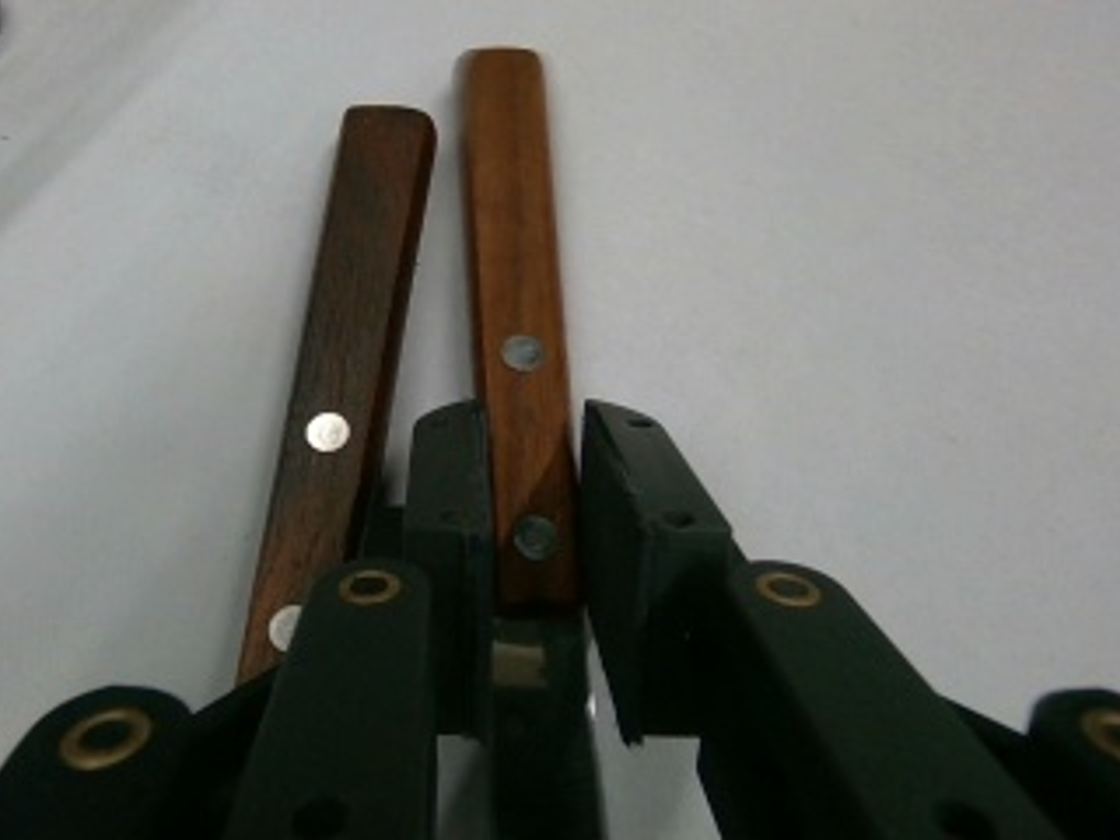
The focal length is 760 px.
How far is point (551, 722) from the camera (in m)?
0.082
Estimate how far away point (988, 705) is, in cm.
10.1
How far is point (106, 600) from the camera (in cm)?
10.5
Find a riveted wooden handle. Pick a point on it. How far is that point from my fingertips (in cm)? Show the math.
Where the fingertips would meet: pixel (530, 470), depth ≈ 11.4 cm
Riveted wooden handle: pixel (334, 439), depth ≈ 10.6 cm
Forward = object depth − fingertip depth = 10.6 − 11.4 = -0.8 cm
Right of the fingertips ≈ -2.8 cm
Down from the fingertips ≈ -0.5 cm
Total distance = √(forward² + right² + down²) = √((-0.8)² + (-2.8)² + (-0.5)²) = 3.0 cm
